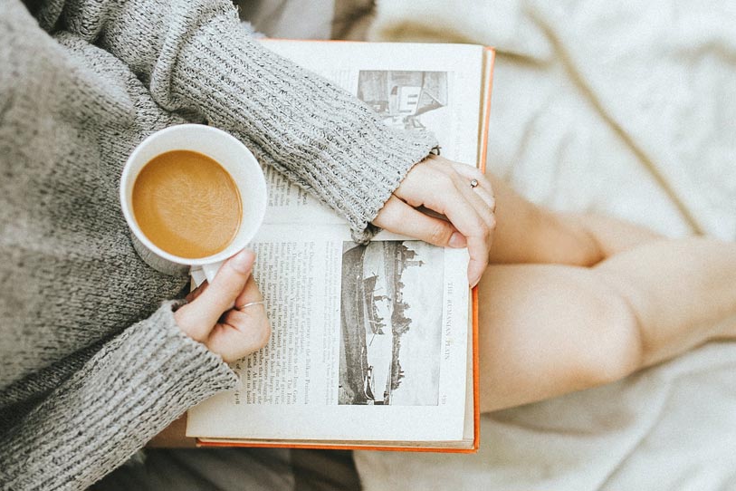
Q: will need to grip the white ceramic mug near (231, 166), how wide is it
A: about 3.6 in
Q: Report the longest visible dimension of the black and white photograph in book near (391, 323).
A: about 4.5 in
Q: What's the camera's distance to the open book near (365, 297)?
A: about 23.5 in
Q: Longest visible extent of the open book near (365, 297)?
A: about 11.3 in
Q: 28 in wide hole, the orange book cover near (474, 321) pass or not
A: yes
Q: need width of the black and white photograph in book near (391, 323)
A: about 2.8 in
